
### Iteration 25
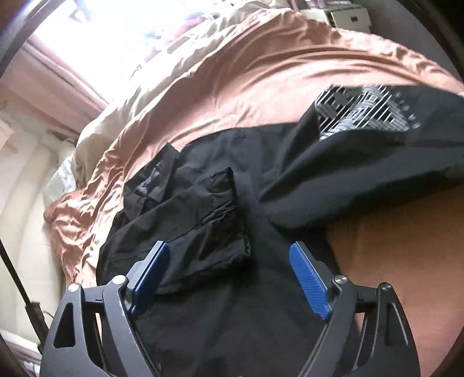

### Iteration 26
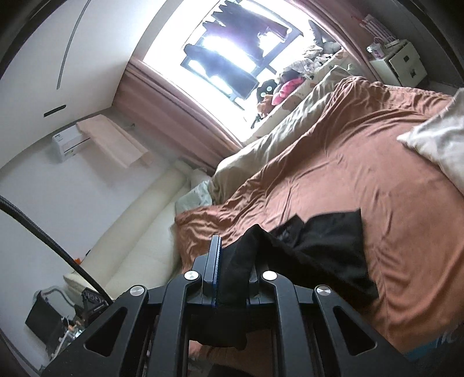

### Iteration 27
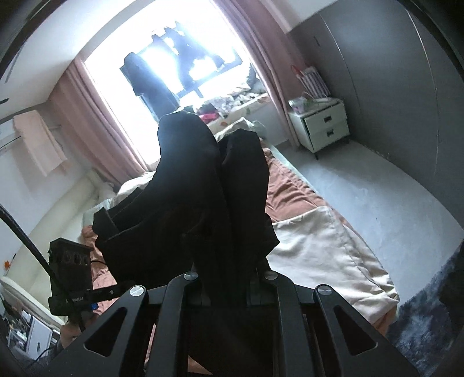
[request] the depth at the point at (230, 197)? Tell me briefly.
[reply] 9.5 cm or so.
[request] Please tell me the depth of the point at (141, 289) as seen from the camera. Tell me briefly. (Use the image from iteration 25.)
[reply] Around 6.9 cm.
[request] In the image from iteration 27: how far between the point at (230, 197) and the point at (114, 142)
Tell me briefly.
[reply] Somewhere around 167.6 cm.
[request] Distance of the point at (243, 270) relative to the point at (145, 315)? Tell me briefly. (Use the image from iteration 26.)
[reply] Roughly 5.2 cm in a straight line.
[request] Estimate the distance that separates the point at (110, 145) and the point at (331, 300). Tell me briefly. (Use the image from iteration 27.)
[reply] Close to 175.3 cm.
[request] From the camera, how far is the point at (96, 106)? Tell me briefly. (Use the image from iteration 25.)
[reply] That's 100.8 cm.
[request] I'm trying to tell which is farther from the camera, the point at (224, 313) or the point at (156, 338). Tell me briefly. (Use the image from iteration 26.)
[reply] Probably the point at (224, 313).
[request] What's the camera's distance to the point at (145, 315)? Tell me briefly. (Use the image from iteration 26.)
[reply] Roughly 5.5 cm.
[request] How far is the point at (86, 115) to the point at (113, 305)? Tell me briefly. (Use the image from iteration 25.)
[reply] About 163.9 cm.
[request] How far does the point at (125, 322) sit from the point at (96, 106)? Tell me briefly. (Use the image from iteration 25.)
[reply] About 158.2 cm, straight-line.
